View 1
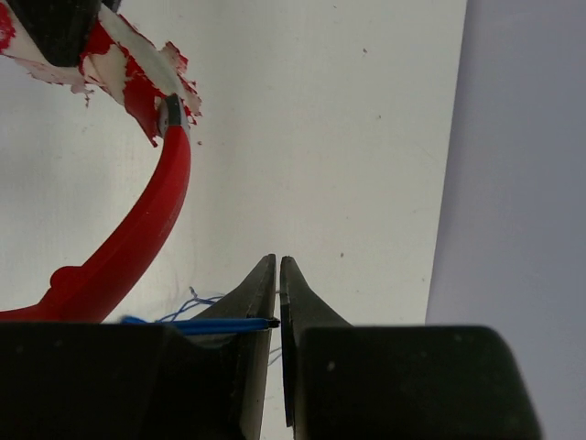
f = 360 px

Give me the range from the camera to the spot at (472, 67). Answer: 22.8 inches
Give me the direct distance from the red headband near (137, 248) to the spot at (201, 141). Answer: 12.2 inches
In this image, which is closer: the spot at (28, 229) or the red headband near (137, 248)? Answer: the red headband near (137, 248)
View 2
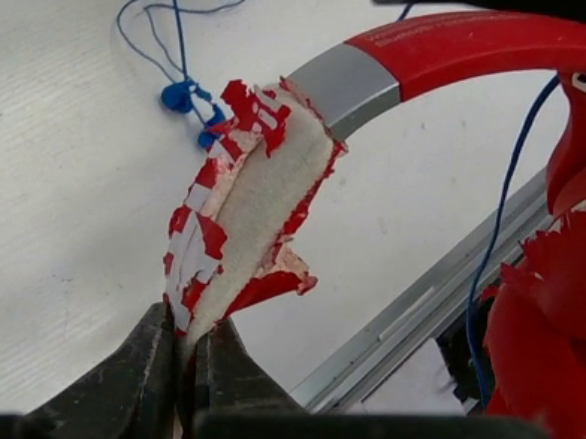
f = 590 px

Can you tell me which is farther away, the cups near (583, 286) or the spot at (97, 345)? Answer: the spot at (97, 345)
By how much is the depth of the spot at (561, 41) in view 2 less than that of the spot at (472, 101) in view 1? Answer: 18.2 inches
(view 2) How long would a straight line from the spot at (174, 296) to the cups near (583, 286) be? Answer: 4.2 inches
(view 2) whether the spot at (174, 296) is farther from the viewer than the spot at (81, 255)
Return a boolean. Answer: false
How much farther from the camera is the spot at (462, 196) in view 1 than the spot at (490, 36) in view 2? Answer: 19.4 inches
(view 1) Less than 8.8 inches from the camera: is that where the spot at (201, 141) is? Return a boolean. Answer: false
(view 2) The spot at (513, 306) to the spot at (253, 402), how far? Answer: 5.0 inches
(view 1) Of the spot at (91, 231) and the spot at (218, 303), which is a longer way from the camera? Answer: the spot at (91, 231)
